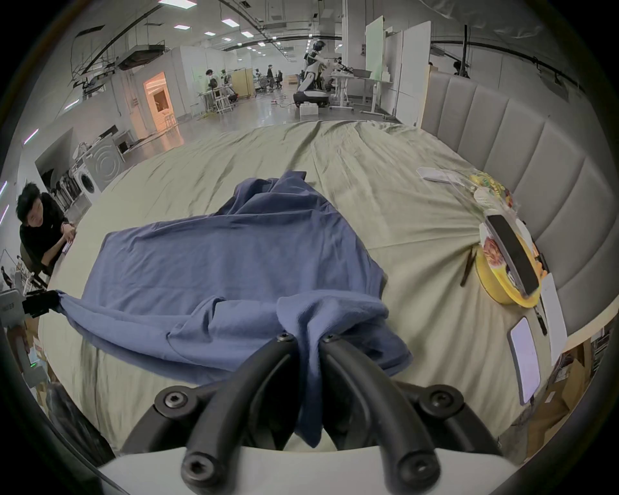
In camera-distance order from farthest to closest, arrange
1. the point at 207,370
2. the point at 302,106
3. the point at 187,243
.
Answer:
the point at 302,106, the point at 187,243, the point at 207,370

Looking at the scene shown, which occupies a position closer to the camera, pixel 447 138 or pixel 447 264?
pixel 447 264

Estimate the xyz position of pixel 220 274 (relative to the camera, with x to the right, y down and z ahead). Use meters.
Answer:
(-0.138, 0.040, 0.258)

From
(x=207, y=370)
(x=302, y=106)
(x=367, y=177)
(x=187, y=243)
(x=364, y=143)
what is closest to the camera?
(x=207, y=370)

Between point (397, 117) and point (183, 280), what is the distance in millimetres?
3559

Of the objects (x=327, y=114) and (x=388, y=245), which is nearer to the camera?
(x=388, y=245)

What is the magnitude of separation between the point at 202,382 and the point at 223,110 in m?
5.782

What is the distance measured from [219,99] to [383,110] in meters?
4.270

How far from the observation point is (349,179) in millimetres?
395

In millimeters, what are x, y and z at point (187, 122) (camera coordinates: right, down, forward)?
(-3664, -3749, 3836)

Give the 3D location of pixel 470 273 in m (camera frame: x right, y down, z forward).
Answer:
(0.287, 0.045, 0.241)

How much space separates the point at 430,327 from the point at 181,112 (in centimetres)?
761.0

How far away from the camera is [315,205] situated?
32.4 cm

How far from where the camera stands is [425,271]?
24.6 cm

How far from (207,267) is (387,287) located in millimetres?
275

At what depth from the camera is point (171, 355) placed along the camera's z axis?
0.481ft

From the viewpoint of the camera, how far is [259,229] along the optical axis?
0.302m

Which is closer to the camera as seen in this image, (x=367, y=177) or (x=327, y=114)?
(x=367, y=177)

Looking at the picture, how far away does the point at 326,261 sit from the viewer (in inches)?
10.40

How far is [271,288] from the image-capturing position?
0.242 meters

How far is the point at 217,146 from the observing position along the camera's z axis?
606 mm

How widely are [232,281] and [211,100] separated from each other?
693.1 centimetres

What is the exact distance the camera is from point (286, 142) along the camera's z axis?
1.819 ft
